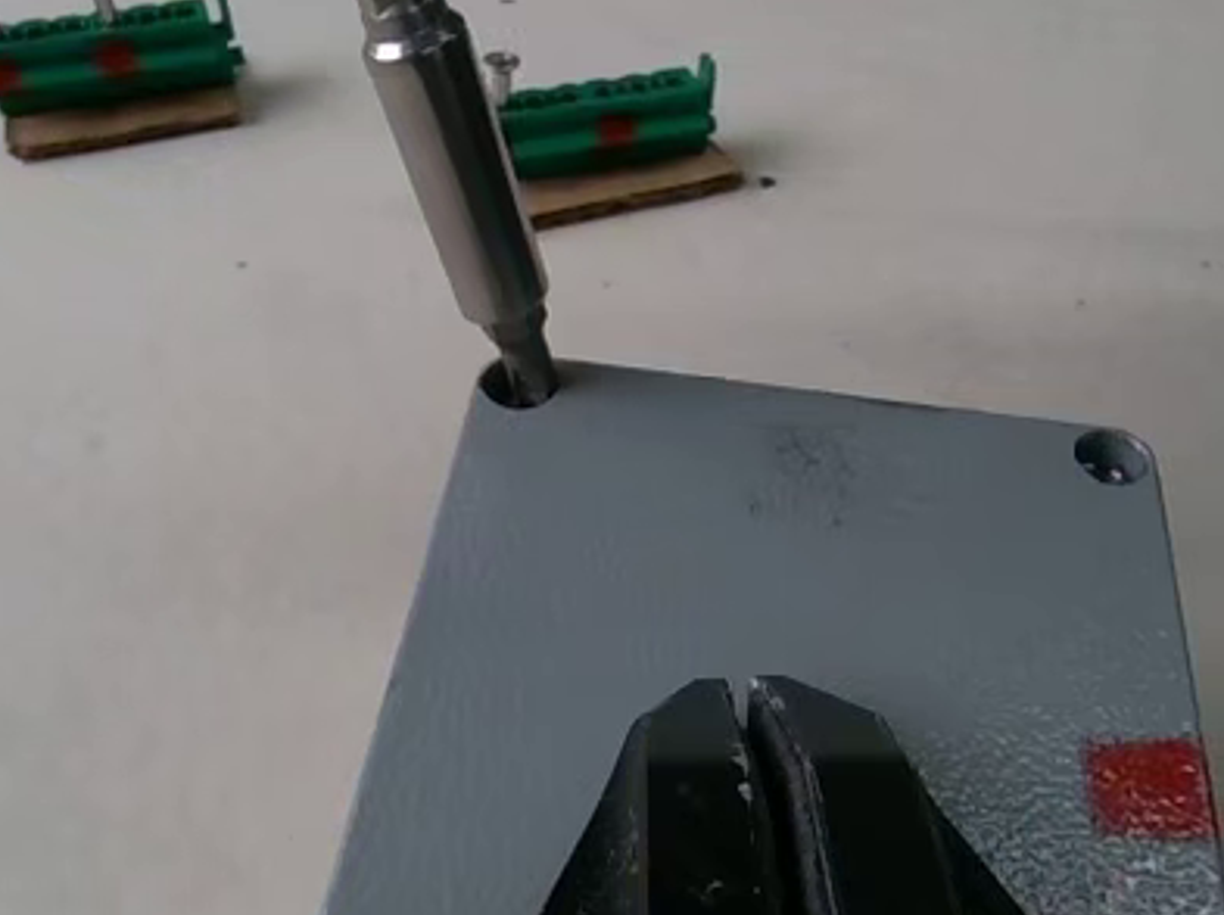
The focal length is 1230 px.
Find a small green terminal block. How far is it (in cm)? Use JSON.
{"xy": [630, 119], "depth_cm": 22.2}
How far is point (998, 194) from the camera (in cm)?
23.8
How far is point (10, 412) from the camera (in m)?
0.194
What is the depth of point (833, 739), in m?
0.092
